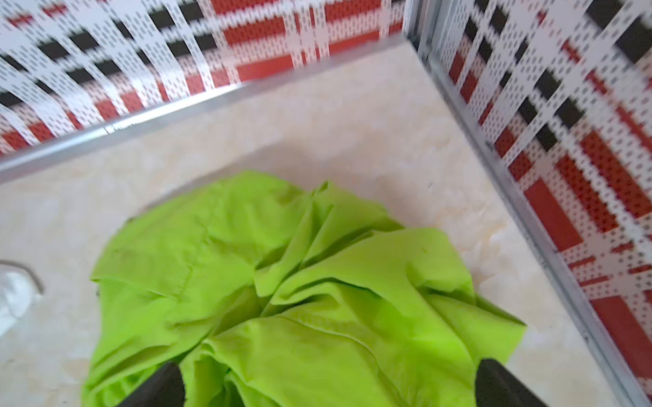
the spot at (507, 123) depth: 33.0 cm
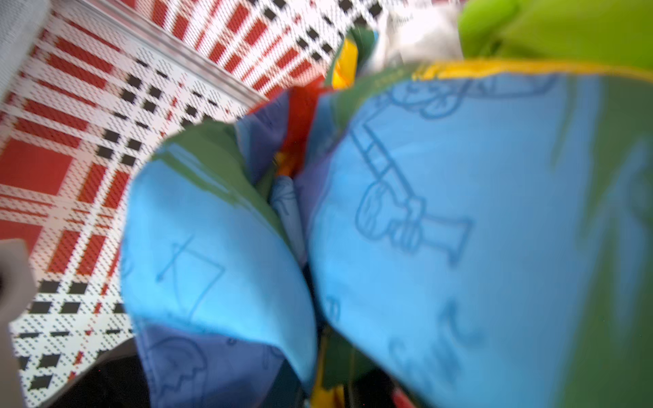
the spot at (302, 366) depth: 6.7 cm
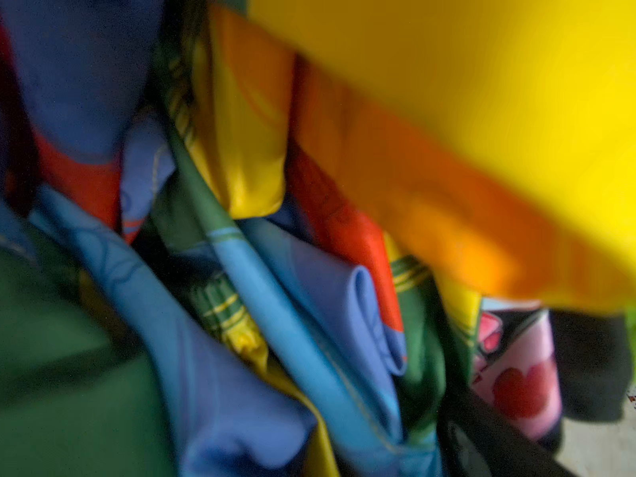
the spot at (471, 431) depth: 7.7 cm
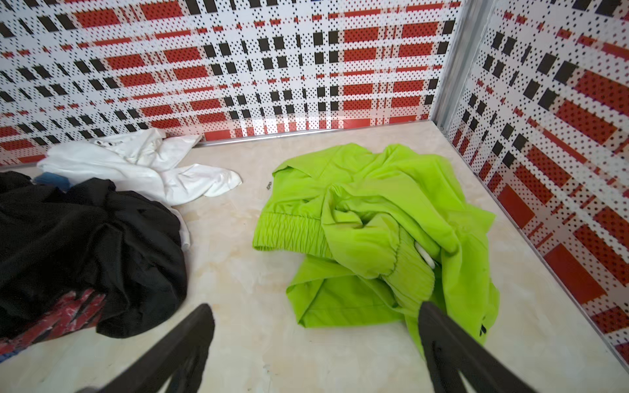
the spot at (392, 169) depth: 30.2 cm
